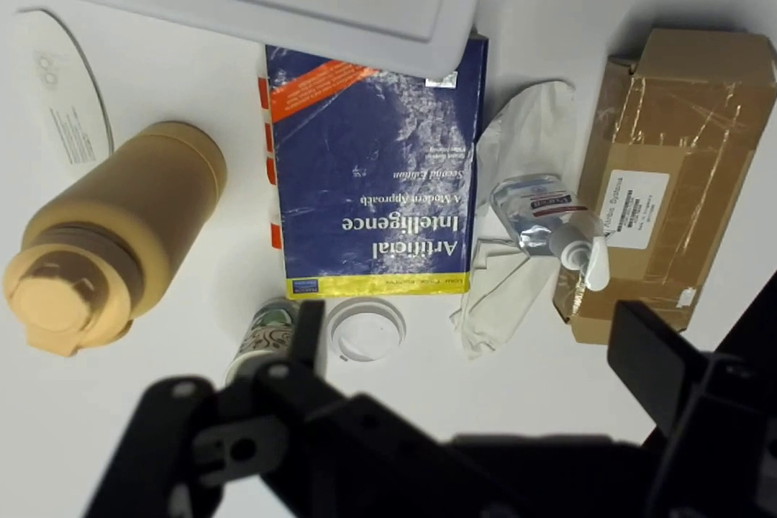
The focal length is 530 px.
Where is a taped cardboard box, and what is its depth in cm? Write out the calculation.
Position in the image: (687, 173)
Opposite edges: (590, 343), (711, 31)
Size in pixels = sqrt((711 - 590)**2 + (343 - 31)**2) = 335 px
Actual size ~ 31.3 cm
Distance = focal length * actual size / size in pixels = 530 * 31.3 / 335 = 49.5 cm
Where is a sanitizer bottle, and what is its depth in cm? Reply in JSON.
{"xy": [543, 211], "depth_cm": 44.8}
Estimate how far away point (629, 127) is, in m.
0.462
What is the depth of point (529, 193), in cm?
48.7
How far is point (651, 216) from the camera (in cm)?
49.6
